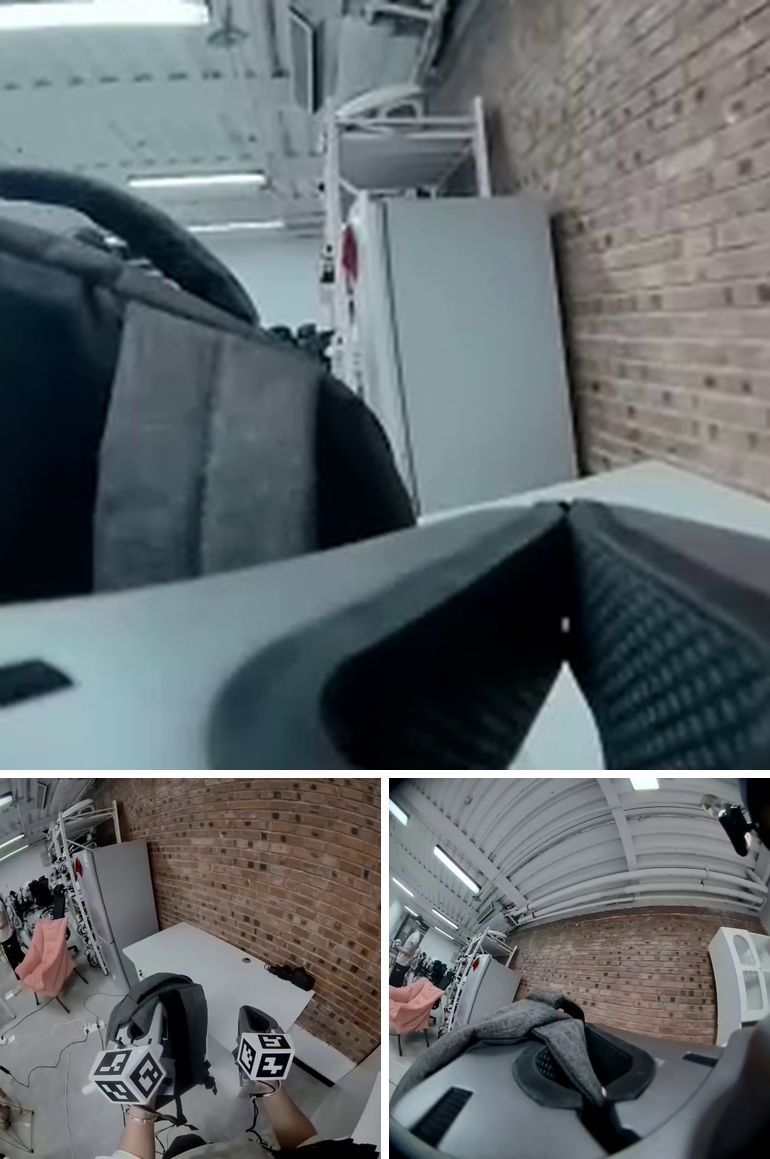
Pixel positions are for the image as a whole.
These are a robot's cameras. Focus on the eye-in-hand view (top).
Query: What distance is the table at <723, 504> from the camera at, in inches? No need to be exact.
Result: 38 in or so.
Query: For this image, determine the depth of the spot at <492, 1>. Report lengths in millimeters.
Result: It's roughly 1914 mm from the lens.
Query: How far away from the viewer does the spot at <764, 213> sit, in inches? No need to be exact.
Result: The depth is 31 in.
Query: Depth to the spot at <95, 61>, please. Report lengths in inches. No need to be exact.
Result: I'd estimate 131 in.
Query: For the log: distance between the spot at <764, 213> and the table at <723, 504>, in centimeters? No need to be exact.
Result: approx 57 cm
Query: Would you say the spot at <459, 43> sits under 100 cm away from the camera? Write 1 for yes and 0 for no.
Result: 0
